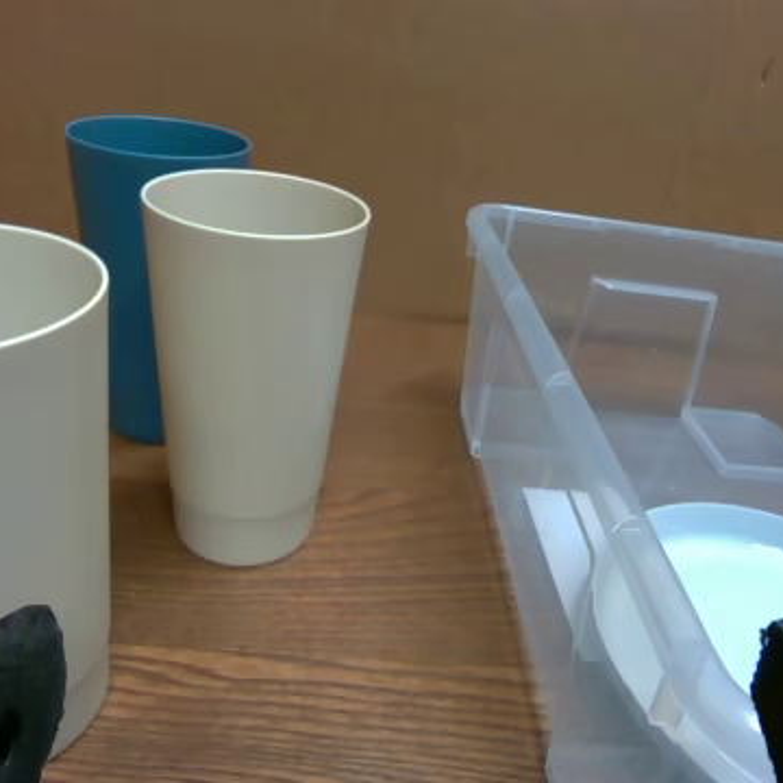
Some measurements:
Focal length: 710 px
the dark blue cup seen at column 116, row 170 side-to-side offset from the gripper axis (cm; positive means right) = -13.4
the dark blue cup seen at column 116, row 170 offset from the fingertips along pointing direction (cm) = 25.7
EE-frame vertical error the dark blue cup seen at column 116, row 170 (cm; positive means up) = 2.3
